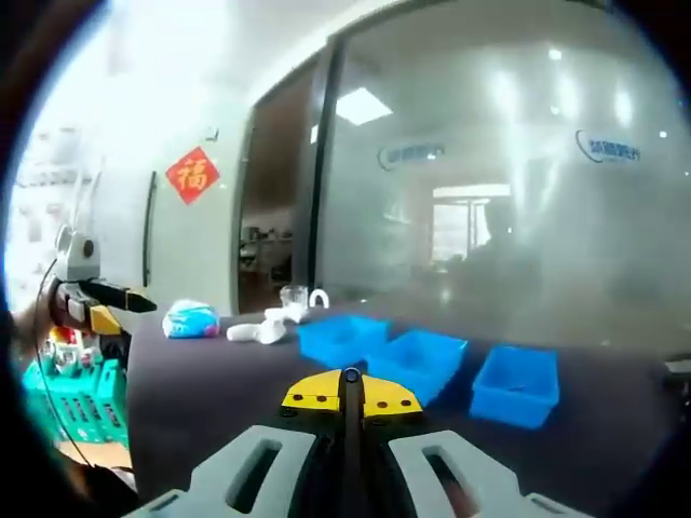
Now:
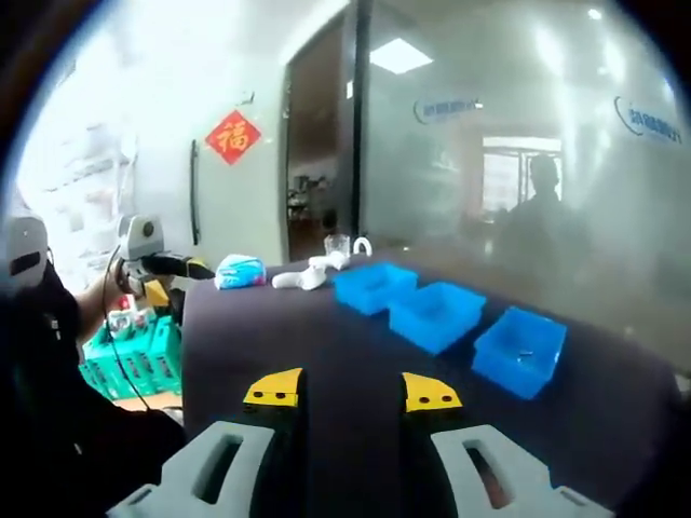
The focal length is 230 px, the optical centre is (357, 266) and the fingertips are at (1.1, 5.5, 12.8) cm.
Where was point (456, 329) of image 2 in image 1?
[442, 375]
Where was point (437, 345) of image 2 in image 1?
[430, 393]
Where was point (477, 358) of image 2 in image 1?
[475, 399]
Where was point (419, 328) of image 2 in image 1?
[403, 377]
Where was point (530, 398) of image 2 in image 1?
[536, 428]
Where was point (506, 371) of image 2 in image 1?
[507, 406]
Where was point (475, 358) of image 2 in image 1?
[473, 400]
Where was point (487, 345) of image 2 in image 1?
[483, 385]
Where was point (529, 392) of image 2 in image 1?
[535, 422]
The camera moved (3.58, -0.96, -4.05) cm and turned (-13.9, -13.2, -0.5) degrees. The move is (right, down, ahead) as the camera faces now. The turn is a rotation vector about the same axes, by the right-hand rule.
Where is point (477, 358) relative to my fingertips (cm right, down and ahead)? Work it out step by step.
In image 1: (475, 399)
Lens distortion: too large to triangulate
Estimated depth ≈ 26.4 cm
Right of the camera ≈ 16.4 cm
Down from the camera ≈ 12.6 cm
Offset = (right, down, depth) − fingertips = (16.4, 12.6, 26.4) − (1.1, 5.5, 12.8) = (15.3, 7.1, 13.6) cm
If I closed now, would that point be between the fingertips? no
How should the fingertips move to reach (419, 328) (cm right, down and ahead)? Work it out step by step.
In image 1: (403, 377)
Lens distortion: small
With the camera's turn undone = (403, 377) rotated by (13.9, 13.2, 0.5) degrees = (455, 320)
Disparity in x = 455 − 419 = 36 px
Pixels from centre = 455 − 357 = 98 px
Depth = (focal length × move right − pixels from centre × move ahead) ÷ disparity = (230 × 3.58 − 98 × (-4.05)) ÷ 36 = (823.4 − (-396.9)) ÷ 36 = 1220.3 ÷ 36 = 33.9 cm
Right of the camera ≈ 9.6 cm
Down from the camera ≈ 9.7 cm
Offset = (right, down, depth) − fingertips = (9.6, 9.7, 33.9) − (1.1, 5.5, 12.8) = (8.5, 4.2, 21.1) cm
If I closed now, would that point be between the fingertips? no
